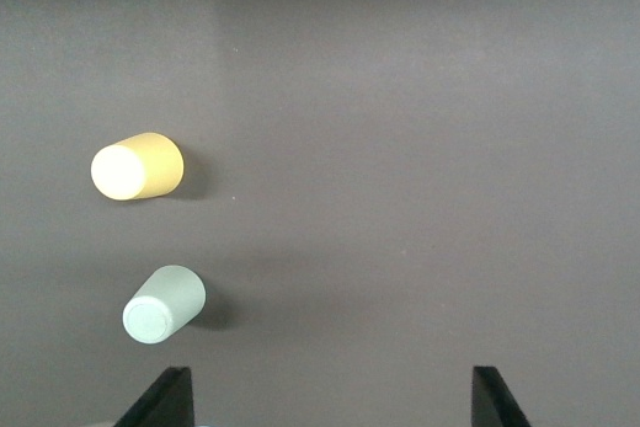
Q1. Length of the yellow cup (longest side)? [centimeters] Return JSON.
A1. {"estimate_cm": 10.1}

